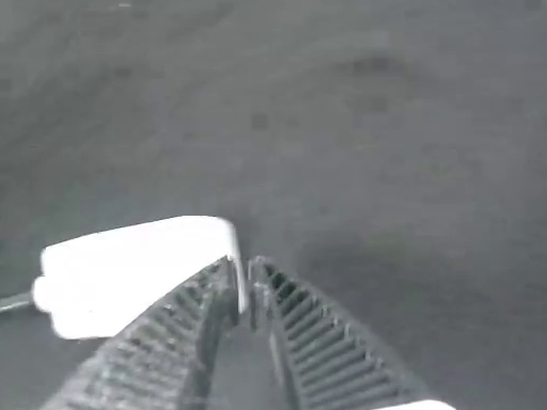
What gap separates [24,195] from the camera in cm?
16.4

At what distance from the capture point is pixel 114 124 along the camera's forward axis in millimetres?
164

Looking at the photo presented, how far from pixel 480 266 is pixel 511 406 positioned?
4.2cm

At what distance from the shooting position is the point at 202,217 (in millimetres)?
155

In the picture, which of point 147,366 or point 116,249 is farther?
point 116,249

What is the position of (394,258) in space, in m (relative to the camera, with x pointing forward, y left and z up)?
(0.152, -0.038, -0.017)

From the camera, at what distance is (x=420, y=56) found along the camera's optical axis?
159 millimetres

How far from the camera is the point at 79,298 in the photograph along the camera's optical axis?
0.494 ft

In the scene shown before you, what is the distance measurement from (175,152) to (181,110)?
0.01 m

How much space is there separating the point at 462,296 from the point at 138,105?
4.78 inches

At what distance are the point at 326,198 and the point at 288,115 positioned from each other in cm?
3.0

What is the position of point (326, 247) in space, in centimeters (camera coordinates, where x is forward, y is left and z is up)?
(15.4, -1.7, -1.3)

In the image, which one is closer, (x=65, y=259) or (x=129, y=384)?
(x=129, y=384)

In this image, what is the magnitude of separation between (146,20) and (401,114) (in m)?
0.09

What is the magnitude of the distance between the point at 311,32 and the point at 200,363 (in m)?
0.12

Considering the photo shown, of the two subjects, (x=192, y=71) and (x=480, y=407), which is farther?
(x=192, y=71)

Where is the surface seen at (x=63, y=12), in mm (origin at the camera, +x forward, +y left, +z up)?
(170, 73, 67)

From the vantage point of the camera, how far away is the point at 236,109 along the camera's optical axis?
162 mm

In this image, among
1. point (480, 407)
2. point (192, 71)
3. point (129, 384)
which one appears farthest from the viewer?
point (192, 71)

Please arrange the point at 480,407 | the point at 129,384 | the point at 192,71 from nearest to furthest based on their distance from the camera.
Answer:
the point at 129,384
the point at 480,407
the point at 192,71

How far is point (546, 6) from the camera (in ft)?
0.52

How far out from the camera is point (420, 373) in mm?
147

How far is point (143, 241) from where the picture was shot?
0.15m
